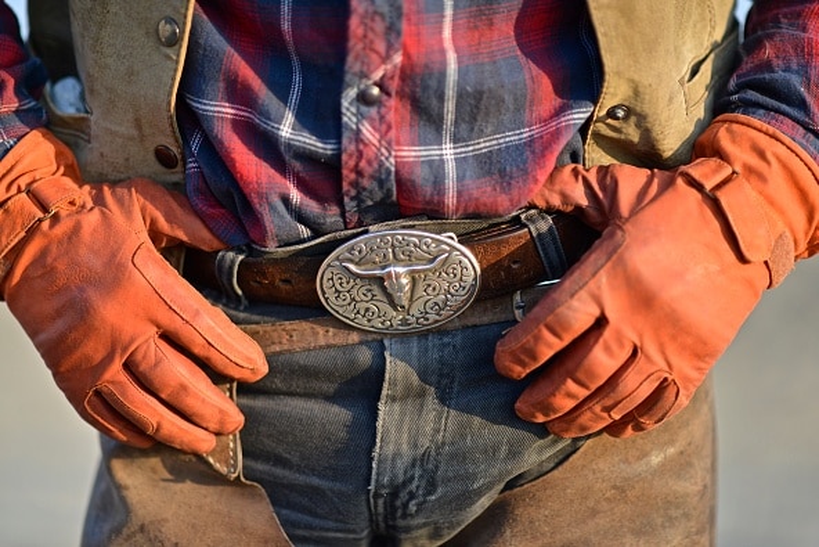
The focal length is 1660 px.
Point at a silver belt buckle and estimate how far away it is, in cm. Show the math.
Pixel: (399, 280)
Opposite edges: (317, 285), (479, 276)
Size in pixels = sqrt((479 - 317)^2 + (285 - 276)^2) = 162 px
Physical size ≈ 9.6 cm
Depth = focal length * physical size / size in pixels = 1660 * 9.6 / 162 = 98.4 cm
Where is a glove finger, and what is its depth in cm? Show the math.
Pixel: (559, 312)
Opposite edges: (505, 375), (624, 236)
Size in pixels = sqrt((624 - 505)^2 + (375 - 236)^2) = 183 px
Physical size ≈ 10.6 cm
Depth = focal length * physical size / size in pixels = 1660 * 10.6 / 183 = 96.2 cm
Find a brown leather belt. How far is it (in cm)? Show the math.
Pixel: (486, 244)
Opposite edges: (191, 281), (594, 240)
Size in pixels = sqrt((594 - 191)^2 + (281 - 240)^2) = 405 px
Physical size ≈ 24.3 cm
Depth = focal length * physical size / size in pixels = 1660 * 24.3 / 405 = 99.6 cm
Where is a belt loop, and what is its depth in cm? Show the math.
Pixel: (545, 241)
Opposite edges: (531, 209), (562, 276)
Size in pixels = sqrt((562 - 531)^2 + (276 - 209)^2) = 74 px
Physical size ≈ 4.4 cm
Depth = focal length * physical size / size in pixels = 1660 * 4.4 / 74 = 98.7 cm
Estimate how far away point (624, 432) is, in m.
1.024
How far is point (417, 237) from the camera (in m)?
0.969
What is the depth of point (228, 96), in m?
0.981
